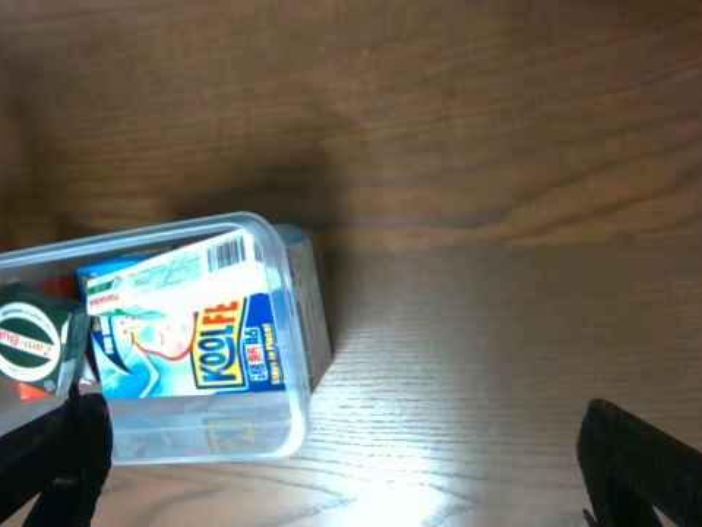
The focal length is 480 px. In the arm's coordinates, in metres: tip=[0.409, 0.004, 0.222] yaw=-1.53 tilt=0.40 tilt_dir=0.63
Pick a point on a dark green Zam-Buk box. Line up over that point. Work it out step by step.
Dark green Zam-Buk box: pixel (37, 322)
Spot straight below the gripper: (424, 280)
Gap right in the picture ~ -0.253 m
Gap up in the picture ~ -0.030 m
Picture right, in the arm's axes = (cos(yaw), sin(yaw)) = (cos(-1.53), sin(-1.53)) = (0.041, -0.999)
Picture up, in the arm's axes = (-sin(yaw), cos(yaw)) = (0.999, 0.041)
Move = gap right * picture right + gap up * picture up = -0.253 * (0.041, -0.999) + (-0.030) * (0.999, 0.041) = (-0.040, 0.252) m
Goal = tip + move = (0.409, 0.004) + (-0.040, 0.252) = (0.369, 0.256) m
Distance to move = sqrt((-0.040)**2 + 0.252**2) = 0.255 m
Lined up already (within 0.02 m)? 0.255 >= 0.02, so no
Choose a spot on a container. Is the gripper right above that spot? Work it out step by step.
Container: pixel (228, 426)
Spot straight below the gripper: (424, 280)
Gap right in the picture ~ -0.123 m
Gap up in the picture ~ -0.097 m
Picture right, in the arm's axes = (cos(yaw), sin(yaw)) = (cos(-1.53), sin(-1.53)) = (0.041, -0.999)
Picture up, in the arm's axes = (-sin(yaw), cos(yaw)) = (0.999, 0.041)
Move = gap right * picture right + gap up * picture up = -0.123 * (0.041, -0.999) + (-0.097) * (0.999, 0.041) = (-0.102, 0.119) m
Goal = tip + move = (0.409, 0.004) + (-0.102, 0.119) = (0.307, 0.123) m
Distance to move = sqrt((-0.102)**2 + 0.119**2) = 0.157 m
Lined up (within 0.02 m)? 0.157 >= 0.02, so no
